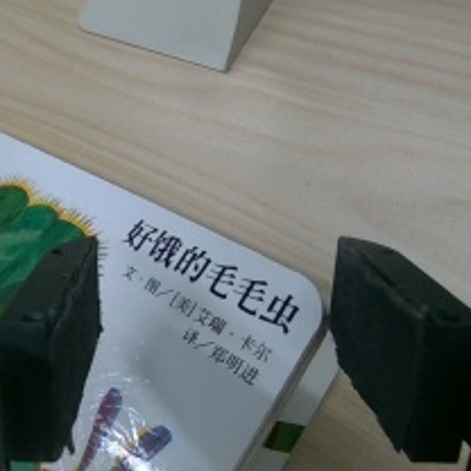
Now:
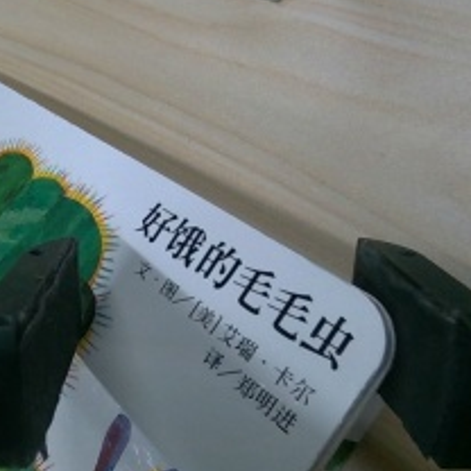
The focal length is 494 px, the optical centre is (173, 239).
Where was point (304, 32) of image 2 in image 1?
[246, 96]
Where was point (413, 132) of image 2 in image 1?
[329, 167]
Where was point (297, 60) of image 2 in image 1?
[242, 115]
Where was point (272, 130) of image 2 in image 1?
[224, 166]
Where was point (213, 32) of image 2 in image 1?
[175, 93]
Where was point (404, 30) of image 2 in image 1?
[319, 96]
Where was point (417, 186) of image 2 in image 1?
[334, 206]
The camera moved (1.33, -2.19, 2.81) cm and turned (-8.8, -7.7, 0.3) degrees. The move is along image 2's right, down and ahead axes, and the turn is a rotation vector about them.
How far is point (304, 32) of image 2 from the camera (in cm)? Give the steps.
In image 1: (246, 96)
Lens distortion: small
Without the rotation = (246, 96) rotated by (8.8, 7.7, -0.3) degrees = (321, 3)
Shift in y = 3 - 32 = -29 px
Pixels from centre = 3 - 239 = -236 px
Depth = (focal length · move down - pixels from centre · move ahead) / shift = (494 · (-2.19) - (-236) · 2.81) / (-29) = (-1081.86 - (-663.16)) / (-29) = -418.7 / (-29) = 14.4 cm
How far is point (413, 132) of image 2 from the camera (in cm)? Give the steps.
In image 1: (329, 167)
Lens distortion: small
Without the rotation = (329, 167) rotated by (8.8, 7.7, -0.3) degrees = (413, 80)
Shift in y = 80 - 132 = -52 px
Pixels from centre = 80 - 239 = -159 px
Depth = (focal length · move down - pixels from centre · move ahead) / shift = (494 · (-2.19) - (-159) · 2.81) / (-52) = (-1081.86 - (-446.79)) / (-52) = -635.07 / (-52) = 12.2 cm
